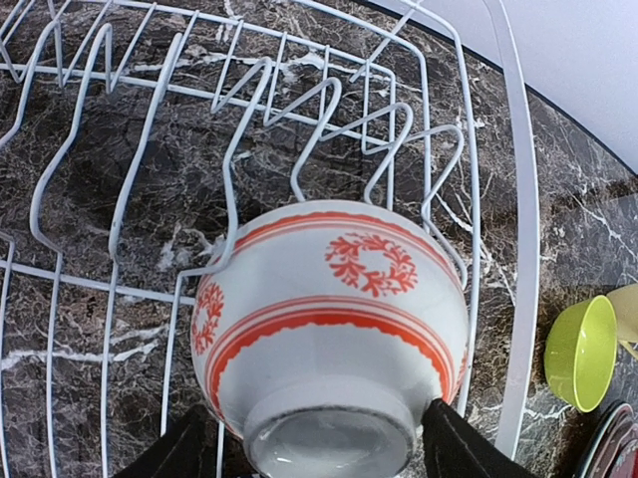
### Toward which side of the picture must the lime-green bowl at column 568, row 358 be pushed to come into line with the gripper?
left

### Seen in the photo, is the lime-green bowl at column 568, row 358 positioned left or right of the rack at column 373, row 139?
right

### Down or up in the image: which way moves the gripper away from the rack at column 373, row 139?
down

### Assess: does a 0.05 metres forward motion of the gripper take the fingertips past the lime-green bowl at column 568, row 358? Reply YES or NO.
NO

